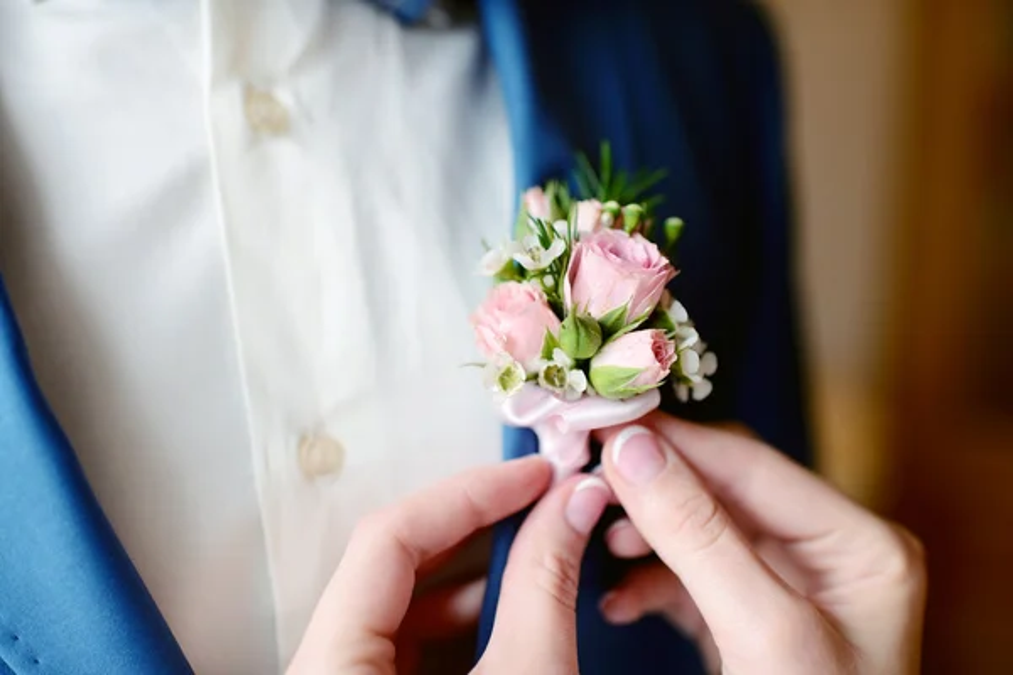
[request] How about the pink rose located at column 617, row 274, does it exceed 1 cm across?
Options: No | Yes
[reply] Yes
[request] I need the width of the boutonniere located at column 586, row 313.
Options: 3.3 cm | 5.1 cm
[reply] 5.1 cm
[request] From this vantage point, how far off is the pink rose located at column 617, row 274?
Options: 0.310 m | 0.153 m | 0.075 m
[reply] 0.310 m
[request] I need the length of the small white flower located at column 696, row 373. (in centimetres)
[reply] 1.5 cm.
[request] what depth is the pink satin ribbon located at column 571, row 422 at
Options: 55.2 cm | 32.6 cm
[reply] 32.6 cm
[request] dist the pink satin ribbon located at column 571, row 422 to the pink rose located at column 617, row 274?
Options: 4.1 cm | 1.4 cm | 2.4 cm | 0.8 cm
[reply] 4.1 cm
